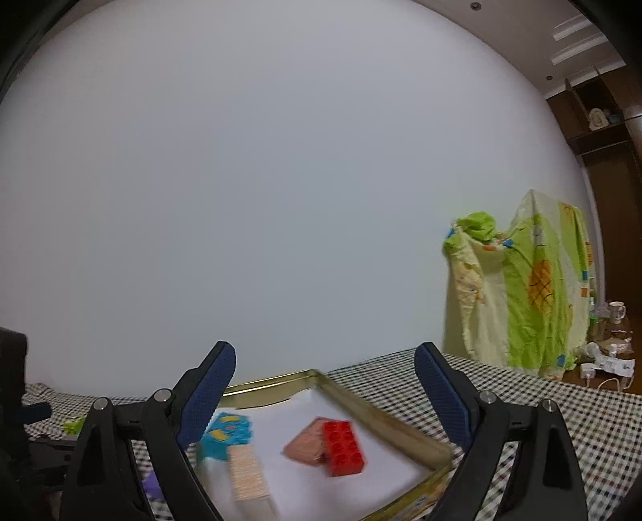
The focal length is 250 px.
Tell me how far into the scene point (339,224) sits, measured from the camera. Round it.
Roughly 0.50 meters
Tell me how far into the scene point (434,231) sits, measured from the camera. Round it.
Roughly 0.58 meters
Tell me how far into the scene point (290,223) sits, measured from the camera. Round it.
Roughly 0.47 meters
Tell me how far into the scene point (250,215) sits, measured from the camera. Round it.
Roughly 0.44 meters
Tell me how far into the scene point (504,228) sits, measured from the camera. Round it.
Roughly 0.68 meters
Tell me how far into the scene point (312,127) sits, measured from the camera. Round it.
Roughly 0.48 meters
